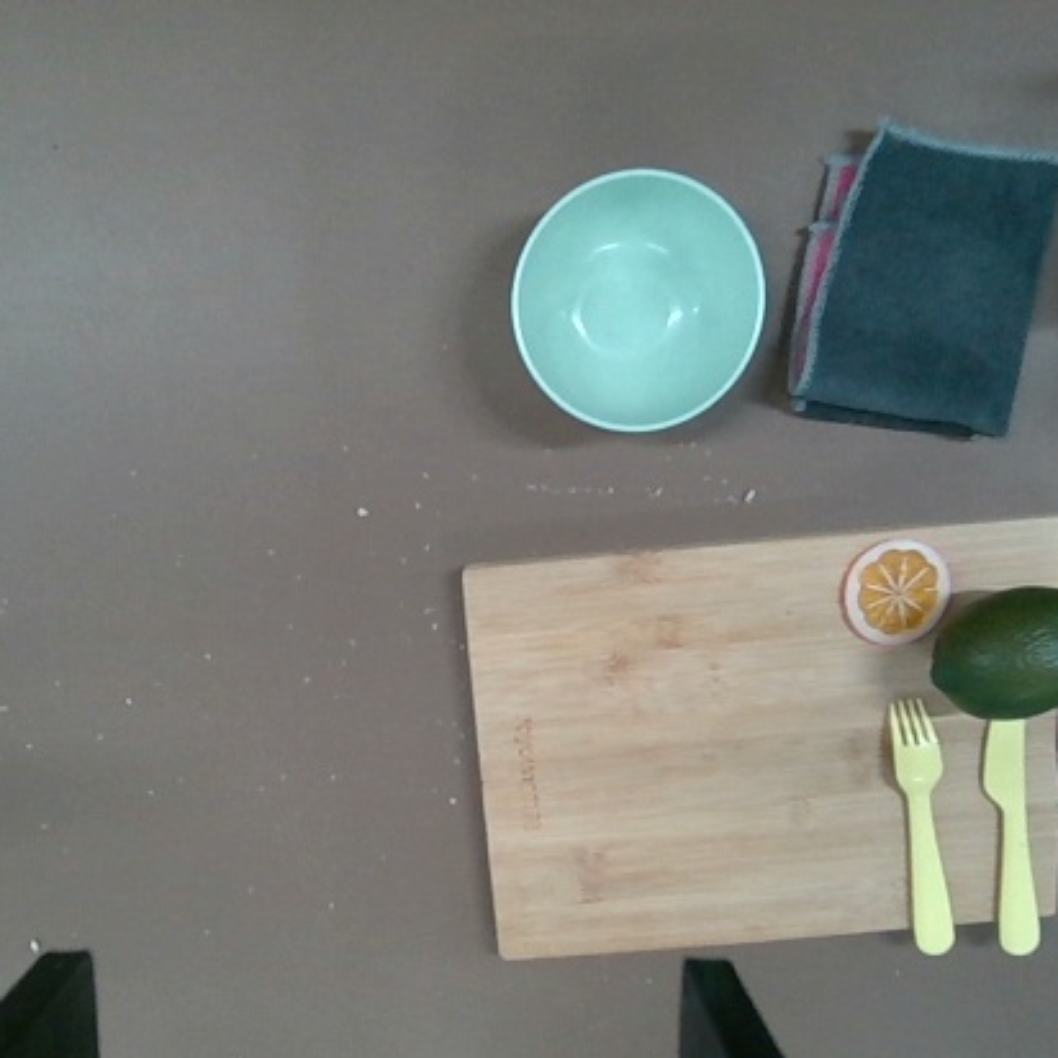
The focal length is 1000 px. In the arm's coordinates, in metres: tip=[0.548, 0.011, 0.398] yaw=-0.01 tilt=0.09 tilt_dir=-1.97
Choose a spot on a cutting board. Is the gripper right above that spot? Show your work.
Cutting board: pixel (689, 784)
Spot straight below the gripper: (459, 592)
Offset right in the image: about 0.129 m
Offset up in the image: about -0.111 m
Image right, in the arm's axes = (cos(yaw), sin(yaw)) = (cos(-0.01), sin(-0.01)) = (1.000, -0.010)
Image up, in the arm's axes = (-sin(yaw), cos(yaw)) = (0.010, 1.000)
Move = offset right * image right + offset up * image up = 0.129 * (1.000, -0.010) + (-0.111) * (0.010, 1.000) = (0.128, -0.112) m
New position = tip + move = (0.548, 0.011) + (0.128, -0.112) = (0.676, -0.101) m
Length of the move = sqrt(0.128^2 + (-0.112)^2) = 0.170 m
Lined up (within 0.02 m)? 0.170 >= 0.02, so no
